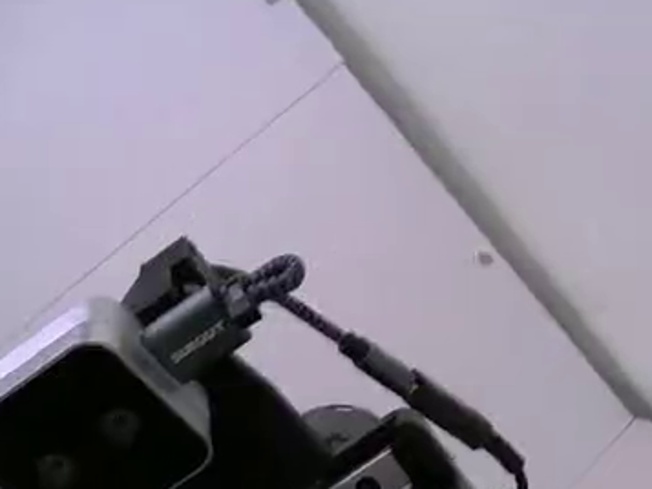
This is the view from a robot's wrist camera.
From the lens, the surface at (388, 329) is about 88.1 centimetres away.
From the lens, the surface at (483, 197) is about 93.1 centimetres away.
From the lens, the surface at (599, 365) is about 92.6 centimetres away.
From the lens, the surface at (174, 62) is about 87.1 centimetres away.
From the lens, the surface at (399, 53) is about 87.3 centimetres away.
From the lens, the surface at (26, 6) is about 84.9 centimetres away.
The distance of the surface at (399, 53) from the surface at (599, 365) is about 47.7 centimetres.
The surface at (282, 190) is at a depth of 87.8 centimetres.
